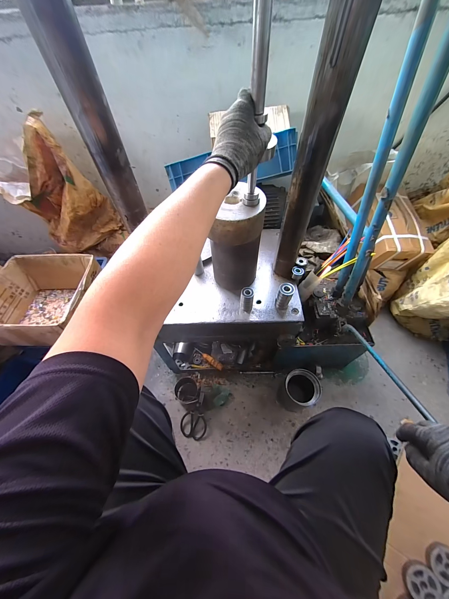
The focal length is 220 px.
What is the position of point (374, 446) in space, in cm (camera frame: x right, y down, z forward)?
(27.3, 26.7, 40.7)

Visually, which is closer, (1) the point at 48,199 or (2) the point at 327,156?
(2) the point at 327,156

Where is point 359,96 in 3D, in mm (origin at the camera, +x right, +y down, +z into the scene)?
(523, -787, 867)

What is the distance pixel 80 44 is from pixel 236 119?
241 millimetres

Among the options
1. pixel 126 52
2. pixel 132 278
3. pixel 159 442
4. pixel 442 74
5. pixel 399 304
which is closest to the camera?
pixel 132 278

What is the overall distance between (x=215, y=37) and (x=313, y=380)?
1.17 m

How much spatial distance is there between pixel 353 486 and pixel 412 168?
54.04 inches

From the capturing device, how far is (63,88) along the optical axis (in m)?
0.34

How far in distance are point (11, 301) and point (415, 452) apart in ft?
3.75

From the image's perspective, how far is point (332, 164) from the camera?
1.07 meters

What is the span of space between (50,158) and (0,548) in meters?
1.15

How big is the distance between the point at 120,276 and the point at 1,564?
19.2 centimetres

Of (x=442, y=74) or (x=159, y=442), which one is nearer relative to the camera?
(x=442, y=74)

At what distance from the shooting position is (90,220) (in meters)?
1.07

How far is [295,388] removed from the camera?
90.8cm

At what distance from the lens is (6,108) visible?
33.83 inches

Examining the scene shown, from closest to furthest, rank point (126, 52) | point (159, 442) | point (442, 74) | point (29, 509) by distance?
1. point (29, 509)
2. point (442, 74)
3. point (159, 442)
4. point (126, 52)

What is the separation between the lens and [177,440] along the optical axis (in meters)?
0.85

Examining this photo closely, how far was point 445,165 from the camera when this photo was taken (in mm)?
1071

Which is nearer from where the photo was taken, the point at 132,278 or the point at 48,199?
the point at 132,278

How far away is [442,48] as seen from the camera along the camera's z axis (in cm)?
32.8

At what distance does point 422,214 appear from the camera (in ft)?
3.35

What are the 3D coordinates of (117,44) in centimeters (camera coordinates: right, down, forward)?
(-34.7, -82.5, 72.3)
